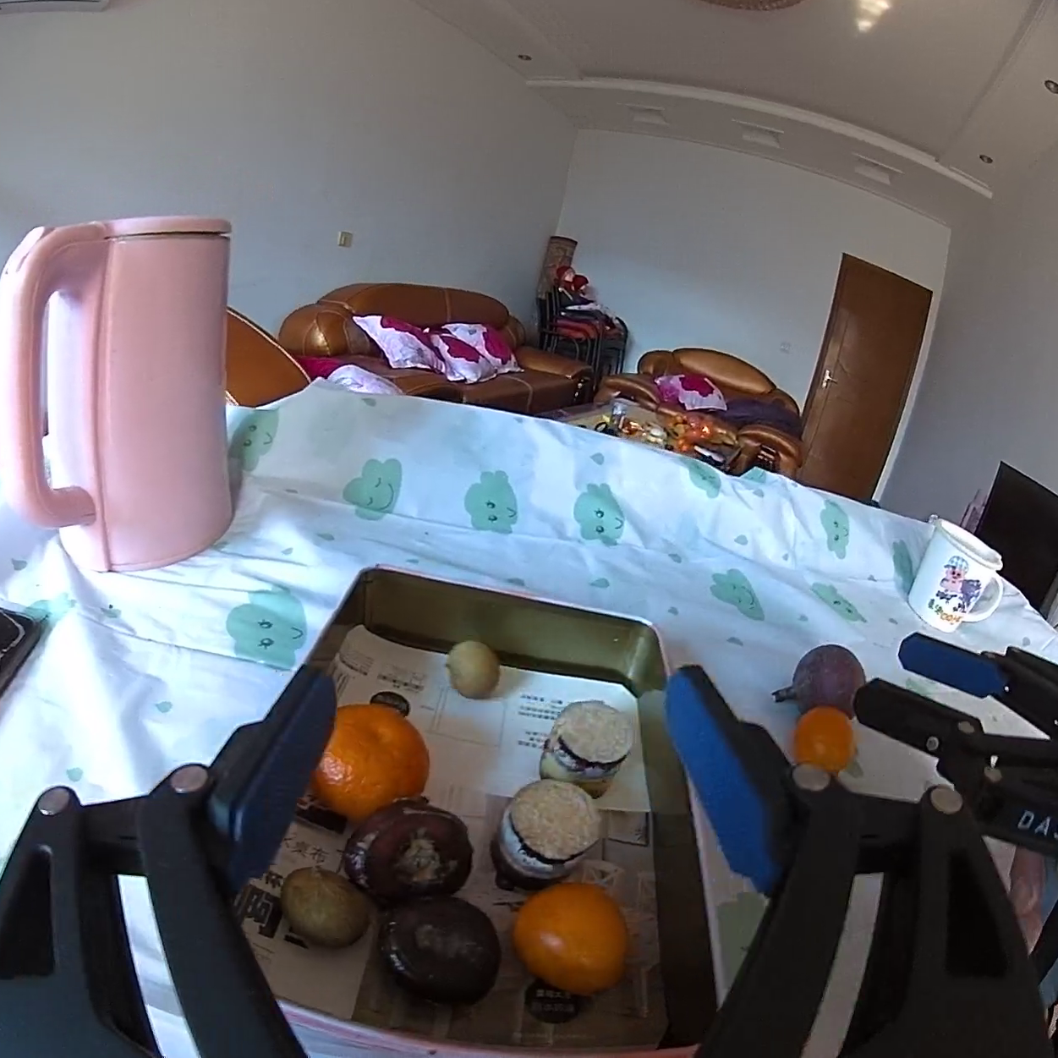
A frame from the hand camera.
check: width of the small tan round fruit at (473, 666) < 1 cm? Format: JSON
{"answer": false}
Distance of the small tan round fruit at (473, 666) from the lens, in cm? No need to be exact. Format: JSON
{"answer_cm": 24}
